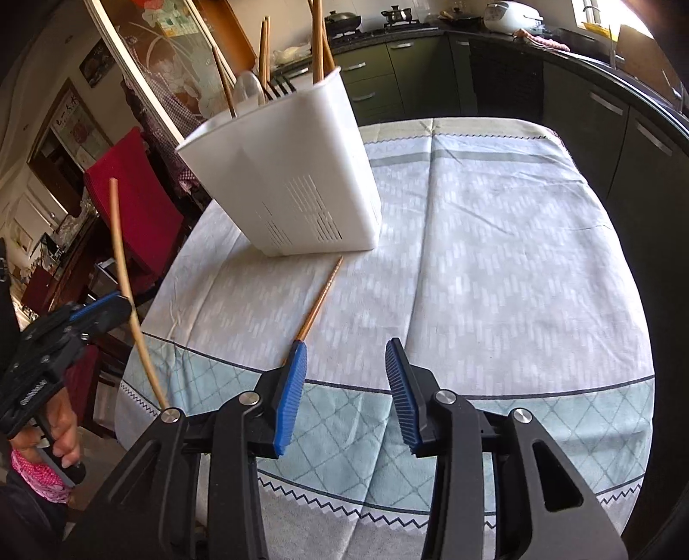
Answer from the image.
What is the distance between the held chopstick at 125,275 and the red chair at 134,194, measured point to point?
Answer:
About 1.041 m
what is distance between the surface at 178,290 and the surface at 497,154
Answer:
About 0.473 m
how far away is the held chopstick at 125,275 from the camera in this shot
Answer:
About 0.126 m
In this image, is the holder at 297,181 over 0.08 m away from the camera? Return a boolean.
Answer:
True
